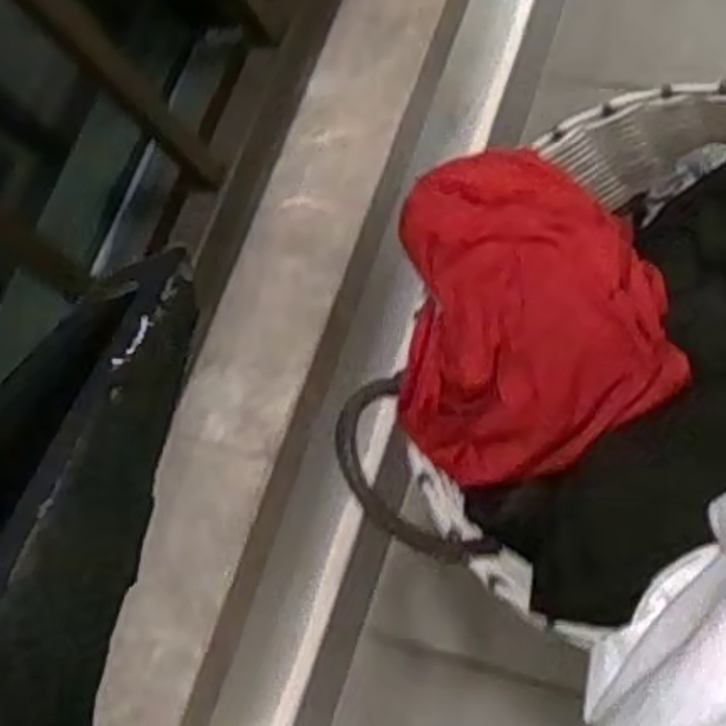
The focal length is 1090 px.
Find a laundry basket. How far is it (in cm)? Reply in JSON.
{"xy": [648, 143], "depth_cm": 77.9}
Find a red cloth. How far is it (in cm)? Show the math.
Location: (544, 361)
Edges: (471, 156), (566, 466)
Span in the image = √((566 - 471)² + (466 - 156)²) = 324 px
True span ≈ 20.9 cm
Depth = focal length × true span / span in the image = 1090 × 20.9 / 324 = 70.3 cm
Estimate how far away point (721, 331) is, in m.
0.68
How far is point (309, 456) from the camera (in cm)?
83.1
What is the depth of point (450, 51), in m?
0.93
